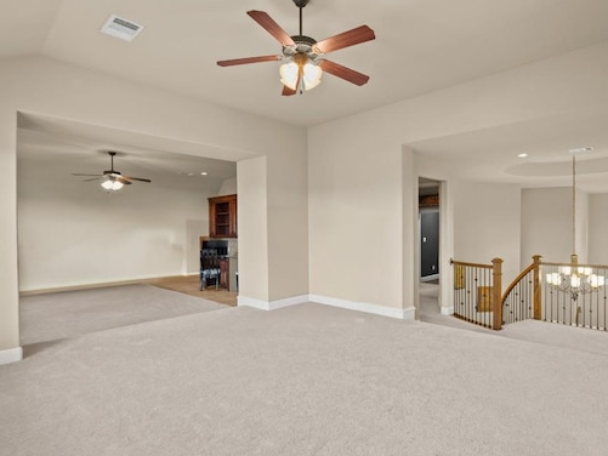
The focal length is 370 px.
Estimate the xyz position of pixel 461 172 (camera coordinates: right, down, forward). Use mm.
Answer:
(3172, -1105, 7135)

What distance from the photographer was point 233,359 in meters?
3.45

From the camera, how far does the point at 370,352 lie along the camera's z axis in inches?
139

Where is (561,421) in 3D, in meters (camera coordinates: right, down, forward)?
(1.60, 1.21, 2.17)

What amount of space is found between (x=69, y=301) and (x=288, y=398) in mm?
5881

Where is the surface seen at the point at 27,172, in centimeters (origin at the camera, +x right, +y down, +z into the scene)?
(-577, -116, 805)

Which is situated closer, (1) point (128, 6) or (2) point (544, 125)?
(1) point (128, 6)

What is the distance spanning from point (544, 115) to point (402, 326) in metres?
2.77

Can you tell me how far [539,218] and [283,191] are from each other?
8122mm

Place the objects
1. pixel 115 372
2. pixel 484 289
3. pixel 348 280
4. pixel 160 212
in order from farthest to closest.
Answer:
pixel 160 212 → pixel 484 289 → pixel 348 280 → pixel 115 372

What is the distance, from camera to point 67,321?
5.25m

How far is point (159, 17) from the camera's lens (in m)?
2.96

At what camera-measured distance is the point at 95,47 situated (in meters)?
3.49

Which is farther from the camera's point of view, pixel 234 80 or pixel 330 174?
pixel 330 174

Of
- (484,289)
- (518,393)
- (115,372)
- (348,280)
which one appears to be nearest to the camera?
(518,393)

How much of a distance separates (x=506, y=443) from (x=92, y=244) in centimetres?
931

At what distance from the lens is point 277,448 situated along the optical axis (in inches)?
80.0

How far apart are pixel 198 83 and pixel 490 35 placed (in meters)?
3.03

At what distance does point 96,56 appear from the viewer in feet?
12.0

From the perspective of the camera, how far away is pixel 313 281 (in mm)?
5965

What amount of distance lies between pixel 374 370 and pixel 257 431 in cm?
124

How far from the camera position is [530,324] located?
5.33 metres

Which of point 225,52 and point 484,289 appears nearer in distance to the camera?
point 225,52
